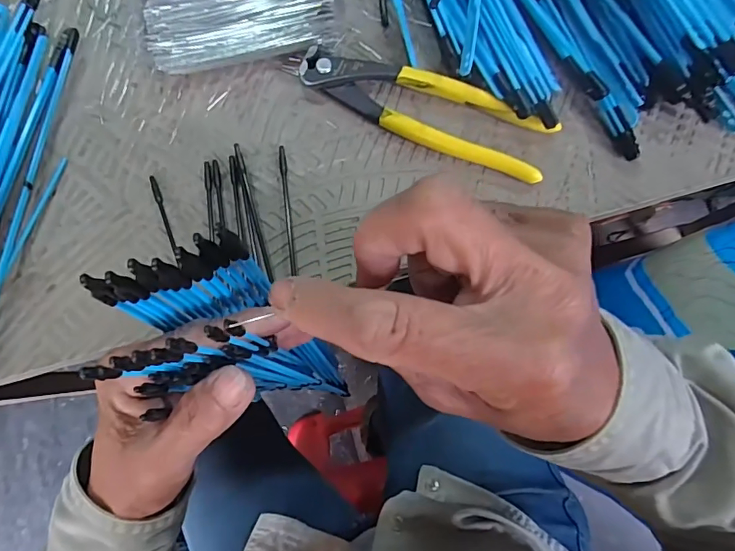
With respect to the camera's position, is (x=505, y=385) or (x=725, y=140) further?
(x=725, y=140)

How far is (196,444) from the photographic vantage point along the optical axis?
0.176 meters

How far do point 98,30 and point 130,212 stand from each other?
0.464 feet

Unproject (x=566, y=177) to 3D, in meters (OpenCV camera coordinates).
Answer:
(0.125, -0.062, 0.303)

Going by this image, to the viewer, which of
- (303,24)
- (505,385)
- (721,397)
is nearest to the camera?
(505,385)

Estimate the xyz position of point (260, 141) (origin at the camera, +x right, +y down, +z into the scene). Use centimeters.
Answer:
(-7.2, -9.0, 30.5)

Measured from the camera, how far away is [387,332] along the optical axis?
0.399 ft

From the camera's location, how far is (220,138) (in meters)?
0.305

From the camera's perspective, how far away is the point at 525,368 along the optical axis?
122 millimetres

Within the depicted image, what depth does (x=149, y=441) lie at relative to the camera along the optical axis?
6.99 inches

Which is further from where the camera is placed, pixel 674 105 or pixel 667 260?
pixel 667 260

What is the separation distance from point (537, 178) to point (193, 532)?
0.476 metres

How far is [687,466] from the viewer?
20.2 centimetres

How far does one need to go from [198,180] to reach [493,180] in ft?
0.627

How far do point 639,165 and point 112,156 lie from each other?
13.48 inches

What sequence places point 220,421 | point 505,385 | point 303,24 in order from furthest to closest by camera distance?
point 303,24 > point 220,421 > point 505,385

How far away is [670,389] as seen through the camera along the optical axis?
0.195 meters

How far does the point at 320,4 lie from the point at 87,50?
0.555ft

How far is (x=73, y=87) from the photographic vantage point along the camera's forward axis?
30.9 centimetres

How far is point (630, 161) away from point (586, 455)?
201 millimetres

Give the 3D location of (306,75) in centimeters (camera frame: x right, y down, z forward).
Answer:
(-4.1, -13.1, 30.0)

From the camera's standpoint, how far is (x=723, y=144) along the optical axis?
30.7 cm
